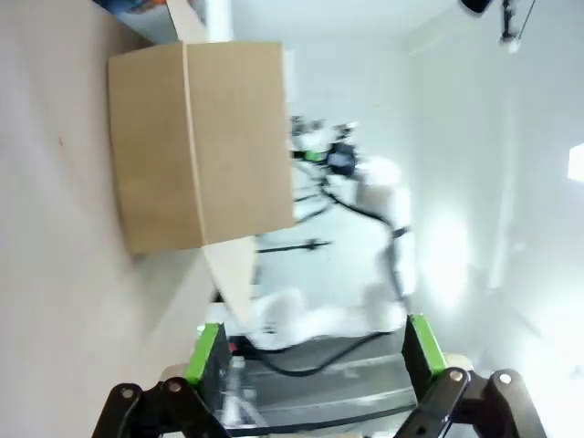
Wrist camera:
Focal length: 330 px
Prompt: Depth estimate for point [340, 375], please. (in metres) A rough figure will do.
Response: 3.3

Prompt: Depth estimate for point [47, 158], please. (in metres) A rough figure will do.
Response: 0.2

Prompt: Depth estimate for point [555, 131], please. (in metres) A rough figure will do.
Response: 1.3

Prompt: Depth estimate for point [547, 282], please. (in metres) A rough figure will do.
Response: 1.5

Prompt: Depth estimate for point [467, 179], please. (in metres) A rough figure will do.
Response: 2.2

